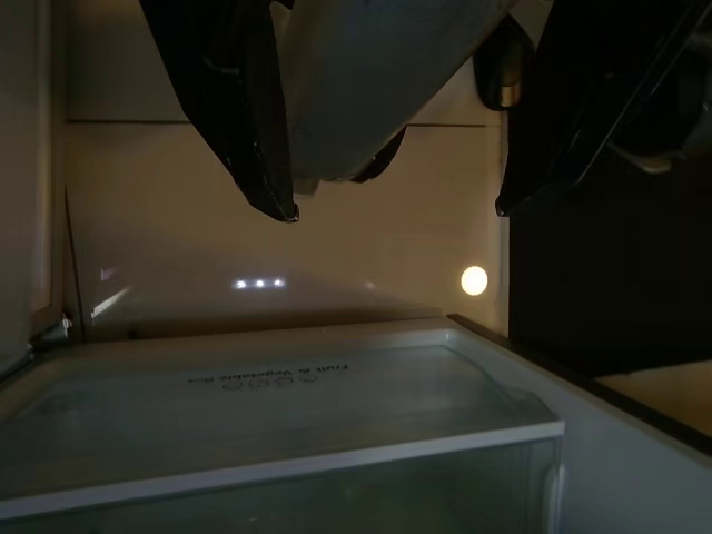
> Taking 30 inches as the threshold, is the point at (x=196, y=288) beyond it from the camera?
no
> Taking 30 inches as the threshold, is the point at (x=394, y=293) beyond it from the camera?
no
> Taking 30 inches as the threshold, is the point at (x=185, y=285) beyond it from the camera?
no
